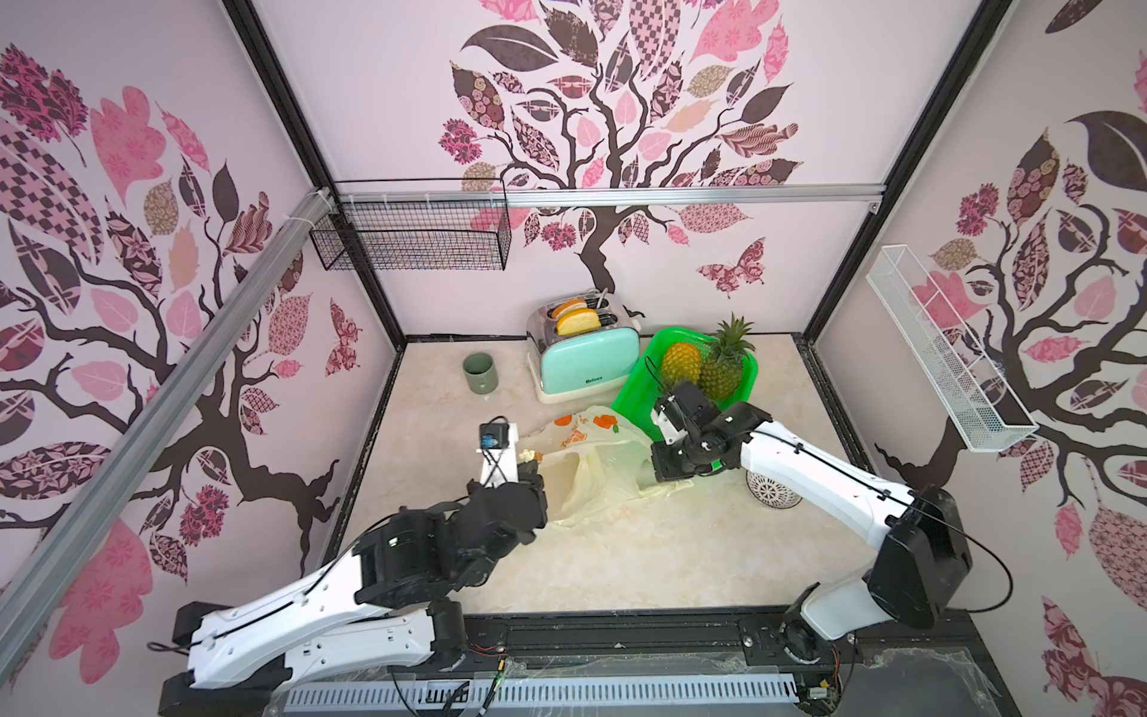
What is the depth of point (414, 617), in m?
0.631
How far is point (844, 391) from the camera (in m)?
1.136
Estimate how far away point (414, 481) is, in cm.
95.8
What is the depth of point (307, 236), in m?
0.823
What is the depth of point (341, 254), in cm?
92.6
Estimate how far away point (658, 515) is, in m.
0.910
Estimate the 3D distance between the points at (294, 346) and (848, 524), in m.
0.957
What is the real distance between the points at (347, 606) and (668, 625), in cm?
58.4
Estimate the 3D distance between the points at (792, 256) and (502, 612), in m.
1.054
